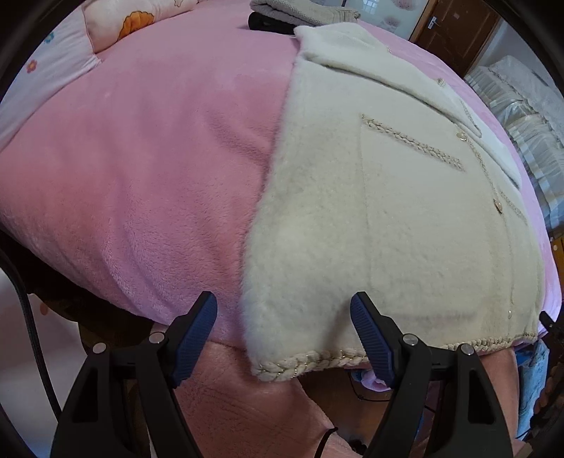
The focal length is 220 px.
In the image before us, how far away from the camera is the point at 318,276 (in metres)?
0.121

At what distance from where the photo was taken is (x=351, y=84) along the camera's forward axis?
8.13 inches

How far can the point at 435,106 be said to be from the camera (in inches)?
9.69

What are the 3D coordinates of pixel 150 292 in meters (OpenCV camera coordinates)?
(-0.085, 0.035, 0.121)

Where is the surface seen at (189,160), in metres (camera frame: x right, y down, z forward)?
(-0.067, -0.058, 0.142)

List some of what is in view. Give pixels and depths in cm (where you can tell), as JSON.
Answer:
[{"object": "cream fleece cardigan", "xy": [405, 229], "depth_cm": 13.8}, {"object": "braided hem", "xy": [317, 363], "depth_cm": 11.3}, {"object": "printed pillow", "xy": [116, 21]}]

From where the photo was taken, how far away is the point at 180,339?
72 millimetres

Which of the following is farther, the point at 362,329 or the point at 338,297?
the point at 338,297

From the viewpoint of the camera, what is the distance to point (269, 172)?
0.143 m

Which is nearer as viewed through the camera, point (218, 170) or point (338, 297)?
point (338, 297)

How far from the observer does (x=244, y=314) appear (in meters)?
0.117

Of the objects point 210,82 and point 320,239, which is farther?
point 210,82

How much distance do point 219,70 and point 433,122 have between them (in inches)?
11.45

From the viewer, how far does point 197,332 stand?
3.38 inches

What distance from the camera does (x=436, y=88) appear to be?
0.996 ft

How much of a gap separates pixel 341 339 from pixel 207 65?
0.312 meters

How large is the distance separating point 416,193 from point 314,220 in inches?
3.87

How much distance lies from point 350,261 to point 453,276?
3.90 inches
